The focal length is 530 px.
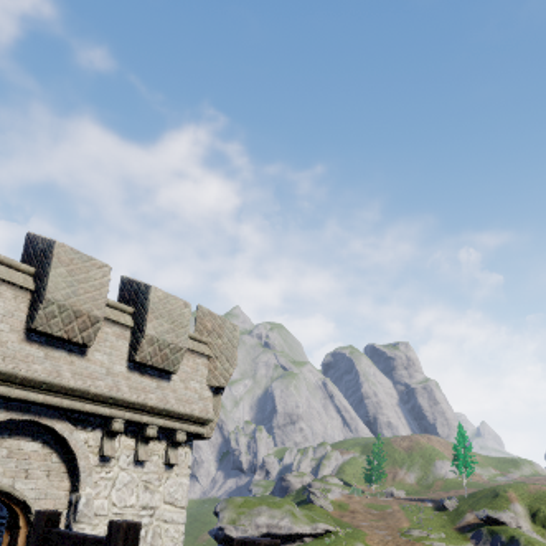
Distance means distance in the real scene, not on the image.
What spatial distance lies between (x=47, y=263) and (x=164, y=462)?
18.7 ft

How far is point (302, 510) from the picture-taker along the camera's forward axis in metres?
58.7

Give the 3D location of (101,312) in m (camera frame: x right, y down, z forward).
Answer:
(-3.59, 0.92, 11.03)

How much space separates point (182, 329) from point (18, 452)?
451 centimetres

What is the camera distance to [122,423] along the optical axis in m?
11.6

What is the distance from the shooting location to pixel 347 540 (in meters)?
50.4

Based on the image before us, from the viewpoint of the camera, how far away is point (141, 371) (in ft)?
40.0

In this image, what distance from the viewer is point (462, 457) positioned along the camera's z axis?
229ft

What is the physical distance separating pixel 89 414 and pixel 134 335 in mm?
2036

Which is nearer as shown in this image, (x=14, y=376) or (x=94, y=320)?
(x=14, y=376)

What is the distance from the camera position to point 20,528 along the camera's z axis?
9923 millimetres

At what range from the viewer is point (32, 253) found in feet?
35.9

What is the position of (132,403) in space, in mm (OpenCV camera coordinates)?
(-3223, 3054, 11768)

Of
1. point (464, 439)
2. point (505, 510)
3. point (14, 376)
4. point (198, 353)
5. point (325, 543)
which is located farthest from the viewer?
point (464, 439)

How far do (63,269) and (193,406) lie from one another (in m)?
4.97

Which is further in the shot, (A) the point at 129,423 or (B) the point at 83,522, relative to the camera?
(A) the point at 129,423

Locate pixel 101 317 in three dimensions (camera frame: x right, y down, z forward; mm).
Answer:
(-3595, 1018, 11023)

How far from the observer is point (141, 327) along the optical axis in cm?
1208

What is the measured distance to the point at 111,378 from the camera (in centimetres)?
1147

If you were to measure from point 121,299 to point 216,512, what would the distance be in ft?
172

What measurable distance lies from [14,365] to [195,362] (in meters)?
4.94

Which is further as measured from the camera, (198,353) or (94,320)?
(198,353)

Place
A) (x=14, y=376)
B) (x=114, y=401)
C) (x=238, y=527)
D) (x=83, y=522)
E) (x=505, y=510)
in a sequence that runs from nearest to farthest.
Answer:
(x=14, y=376)
(x=83, y=522)
(x=114, y=401)
(x=238, y=527)
(x=505, y=510)
